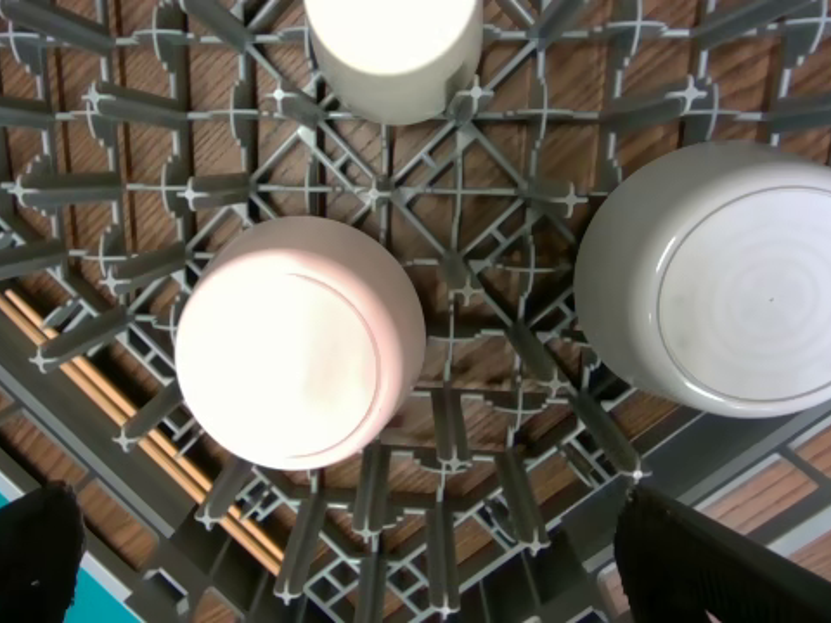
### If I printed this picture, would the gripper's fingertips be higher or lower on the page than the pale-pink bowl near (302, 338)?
Lower.

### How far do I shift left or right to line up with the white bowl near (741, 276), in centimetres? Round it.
Right by 15cm.

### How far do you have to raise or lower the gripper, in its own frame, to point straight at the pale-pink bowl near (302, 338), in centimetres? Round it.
Down by 4cm.

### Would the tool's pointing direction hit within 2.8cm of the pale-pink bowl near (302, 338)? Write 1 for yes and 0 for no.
0

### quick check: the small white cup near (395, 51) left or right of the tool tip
Right.

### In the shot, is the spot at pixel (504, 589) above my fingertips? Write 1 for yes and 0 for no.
0.

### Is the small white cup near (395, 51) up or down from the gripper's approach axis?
Up.

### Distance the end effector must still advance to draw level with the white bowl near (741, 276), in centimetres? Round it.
Roughly 12cm.

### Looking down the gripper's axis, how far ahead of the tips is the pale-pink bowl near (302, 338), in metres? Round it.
Roughly 0.13m.

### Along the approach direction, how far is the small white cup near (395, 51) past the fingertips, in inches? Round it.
Roughly 5in.

